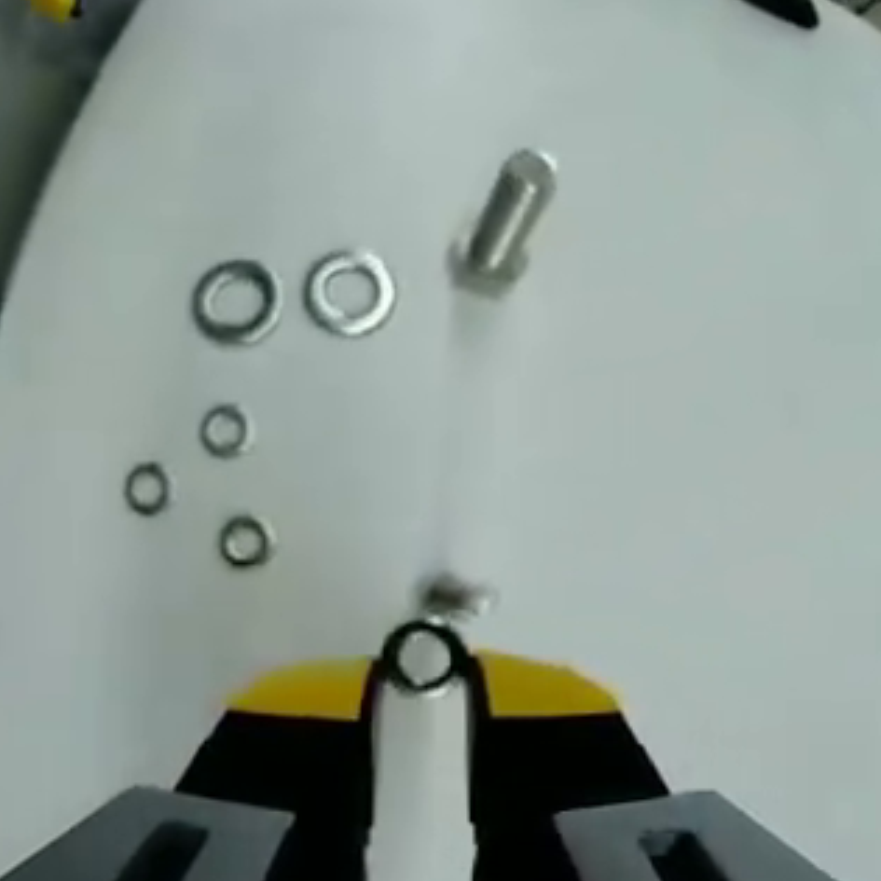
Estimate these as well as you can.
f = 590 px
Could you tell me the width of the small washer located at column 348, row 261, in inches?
It measures about 1.4 inches.
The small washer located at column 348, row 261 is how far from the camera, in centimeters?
23.6 centimeters from the camera.
